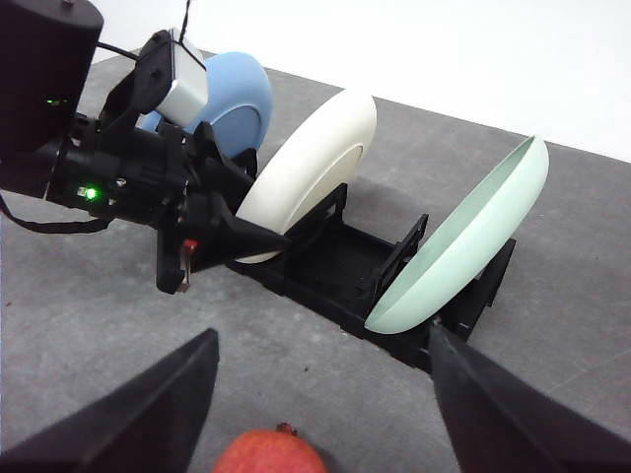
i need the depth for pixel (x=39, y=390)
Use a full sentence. The distance between the camera and pixel (x=39, y=390) comes out to 36.3 centimeters.
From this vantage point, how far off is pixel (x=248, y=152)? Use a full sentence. Along the camera's viewing axis, pixel (x=248, y=152) is 50.0 centimeters out.
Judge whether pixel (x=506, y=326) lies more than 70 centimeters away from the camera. No.
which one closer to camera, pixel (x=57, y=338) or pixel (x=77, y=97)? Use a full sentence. The nearer to the camera, of pixel (x=57, y=338) and pixel (x=77, y=97), is pixel (x=77, y=97).
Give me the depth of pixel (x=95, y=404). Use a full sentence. Pixel (x=95, y=404) appears at a camera distance of 8.4 centimeters.
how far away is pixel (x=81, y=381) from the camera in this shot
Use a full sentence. The camera is separated from pixel (x=81, y=381) by 36.9 centimeters.
